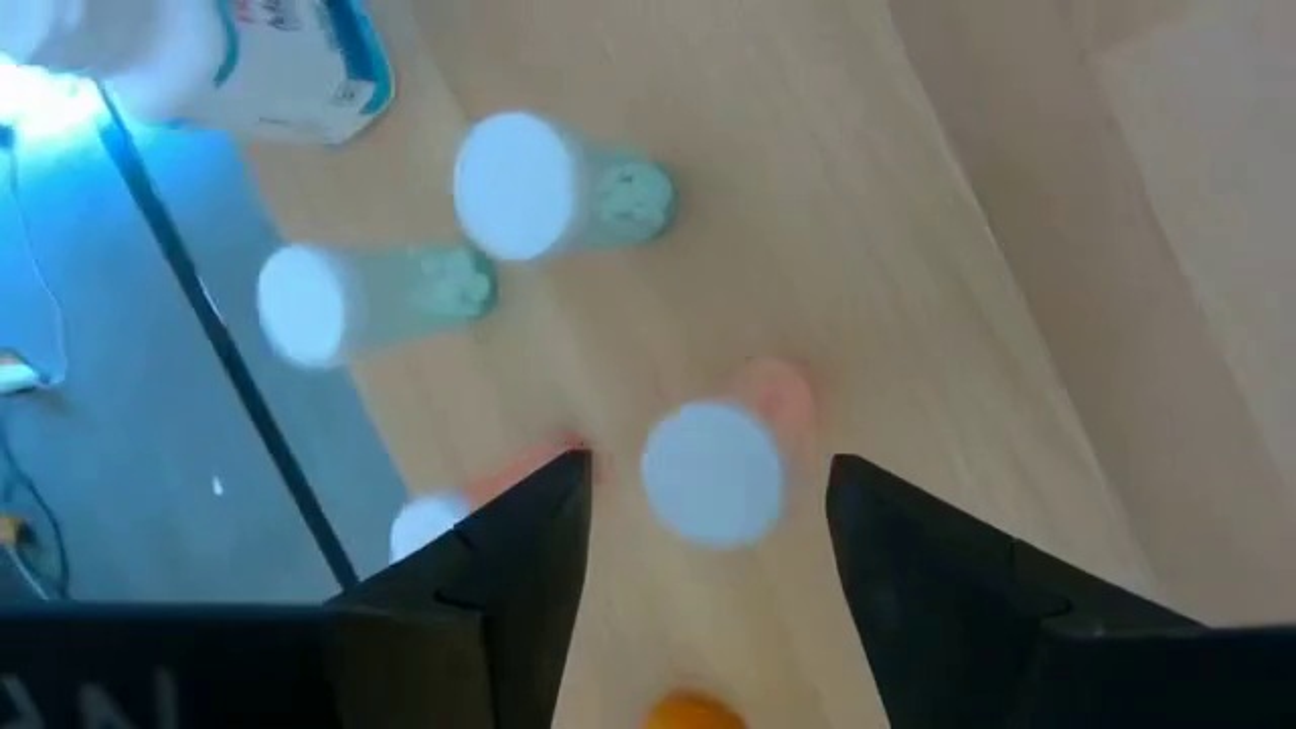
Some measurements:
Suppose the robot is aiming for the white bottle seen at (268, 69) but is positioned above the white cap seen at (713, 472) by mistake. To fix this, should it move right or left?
left

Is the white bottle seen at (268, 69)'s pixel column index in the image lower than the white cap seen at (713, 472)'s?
yes

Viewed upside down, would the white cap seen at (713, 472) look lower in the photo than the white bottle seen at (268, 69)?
no

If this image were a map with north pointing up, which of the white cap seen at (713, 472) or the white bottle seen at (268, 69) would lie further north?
the white bottle

